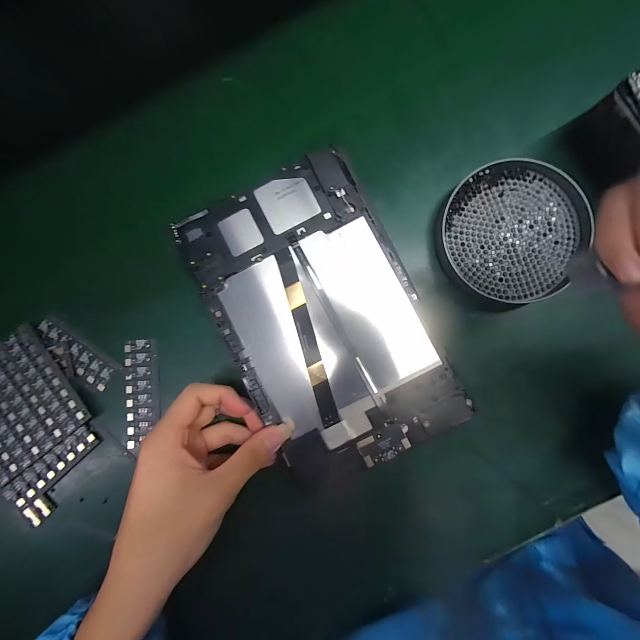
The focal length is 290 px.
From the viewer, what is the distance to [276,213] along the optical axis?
9.46 inches

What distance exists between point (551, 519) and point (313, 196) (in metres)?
0.333

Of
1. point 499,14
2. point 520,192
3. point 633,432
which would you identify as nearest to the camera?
point 633,432

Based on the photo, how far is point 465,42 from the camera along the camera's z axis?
0.943ft

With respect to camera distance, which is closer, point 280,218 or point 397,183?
point 280,218

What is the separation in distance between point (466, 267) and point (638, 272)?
0.135 meters

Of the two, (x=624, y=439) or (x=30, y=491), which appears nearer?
(x=624, y=439)

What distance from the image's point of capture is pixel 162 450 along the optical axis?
20.3 centimetres

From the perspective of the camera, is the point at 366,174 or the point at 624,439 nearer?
the point at 624,439

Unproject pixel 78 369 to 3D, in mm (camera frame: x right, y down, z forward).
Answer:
(-223, 46, 270)

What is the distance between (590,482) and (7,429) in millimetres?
508

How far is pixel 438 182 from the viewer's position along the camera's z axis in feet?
0.859

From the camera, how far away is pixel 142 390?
0.267m

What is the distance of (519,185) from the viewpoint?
248 millimetres

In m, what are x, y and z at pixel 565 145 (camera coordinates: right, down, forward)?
(0.214, -0.152, 0.254)

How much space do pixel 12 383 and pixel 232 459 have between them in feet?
0.755

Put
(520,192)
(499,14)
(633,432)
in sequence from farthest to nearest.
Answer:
(499,14) → (520,192) → (633,432)

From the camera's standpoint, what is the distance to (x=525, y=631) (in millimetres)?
213

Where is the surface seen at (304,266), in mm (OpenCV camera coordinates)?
(-13, -43, 234)

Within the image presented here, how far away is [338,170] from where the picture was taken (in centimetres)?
23.5

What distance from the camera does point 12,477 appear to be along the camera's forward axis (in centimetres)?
27.1

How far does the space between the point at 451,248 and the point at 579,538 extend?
1.192 ft

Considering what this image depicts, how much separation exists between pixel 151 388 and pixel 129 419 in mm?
33
